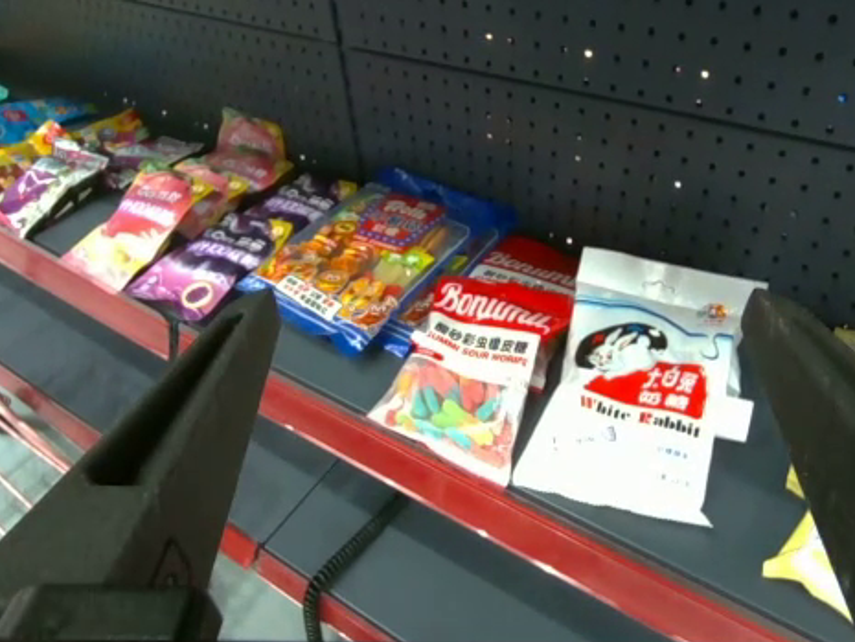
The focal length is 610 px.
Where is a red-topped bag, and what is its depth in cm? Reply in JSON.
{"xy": [453, 401], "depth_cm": 48.6}
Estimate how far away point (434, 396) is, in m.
0.493
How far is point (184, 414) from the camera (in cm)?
9.1
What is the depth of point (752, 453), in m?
0.469
